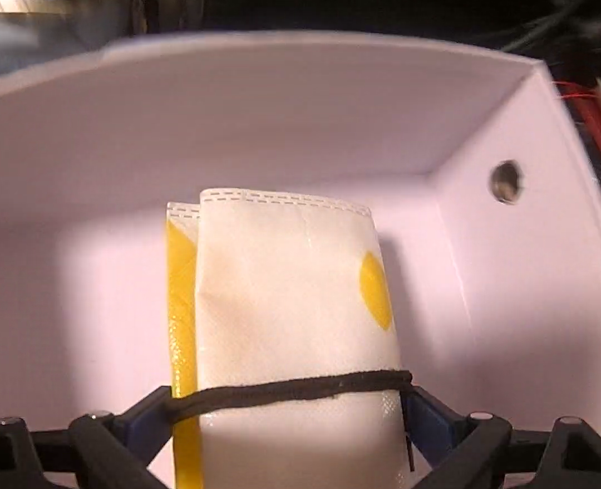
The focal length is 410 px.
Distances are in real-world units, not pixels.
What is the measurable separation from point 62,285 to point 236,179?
0.098 metres

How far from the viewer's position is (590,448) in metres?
0.065

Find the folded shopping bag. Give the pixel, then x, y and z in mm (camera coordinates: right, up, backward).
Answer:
(294,304), at (-2, -18, -121)

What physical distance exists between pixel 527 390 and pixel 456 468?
0.469 feet

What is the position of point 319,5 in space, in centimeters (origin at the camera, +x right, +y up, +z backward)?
(1.1, 13.3, -20.1)

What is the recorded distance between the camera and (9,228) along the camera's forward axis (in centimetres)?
16.5

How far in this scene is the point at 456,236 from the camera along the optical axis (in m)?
0.223

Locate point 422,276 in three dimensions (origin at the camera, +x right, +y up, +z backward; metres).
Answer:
(0.066, -0.016, -0.218)

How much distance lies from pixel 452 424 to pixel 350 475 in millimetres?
31

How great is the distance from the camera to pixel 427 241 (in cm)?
22.5

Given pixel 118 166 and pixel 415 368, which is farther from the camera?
pixel 415 368

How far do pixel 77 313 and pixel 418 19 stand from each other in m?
0.241

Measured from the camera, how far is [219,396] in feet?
0.337

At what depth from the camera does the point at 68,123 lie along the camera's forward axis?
0.118 m

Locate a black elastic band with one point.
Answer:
(294, 389)

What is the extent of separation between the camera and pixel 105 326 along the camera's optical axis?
0.172m

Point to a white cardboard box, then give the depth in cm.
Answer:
(239, 115), 14.6 cm

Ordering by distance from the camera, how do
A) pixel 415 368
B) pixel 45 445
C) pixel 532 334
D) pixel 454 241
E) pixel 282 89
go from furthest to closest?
pixel 454 241, pixel 415 368, pixel 532 334, pixel 282 89, pixel 45 445

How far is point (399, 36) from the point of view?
224 millimetres

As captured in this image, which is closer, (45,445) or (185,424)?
(45,445)
